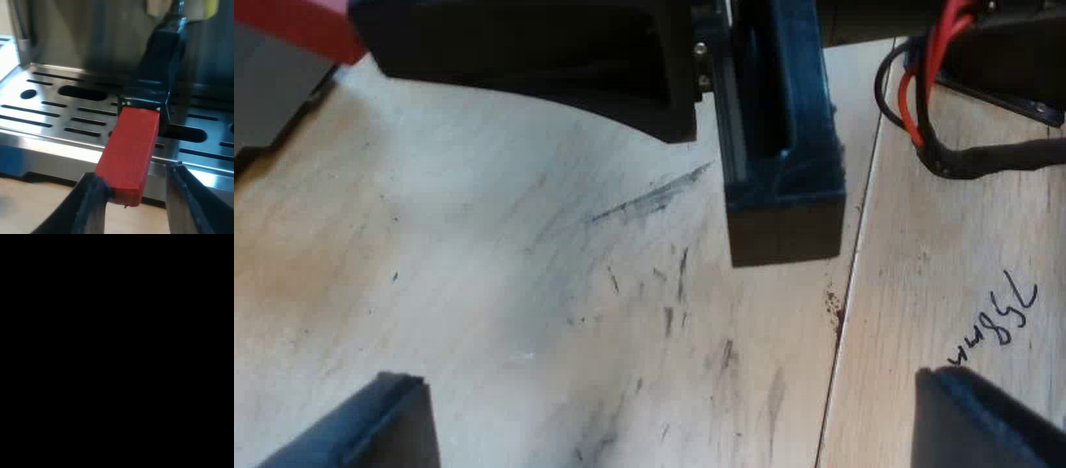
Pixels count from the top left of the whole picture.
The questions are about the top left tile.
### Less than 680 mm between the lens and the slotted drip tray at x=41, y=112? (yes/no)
Yes

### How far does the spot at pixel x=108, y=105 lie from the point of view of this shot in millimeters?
Approximately 307 mm

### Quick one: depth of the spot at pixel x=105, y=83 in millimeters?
Approximately 338 mm

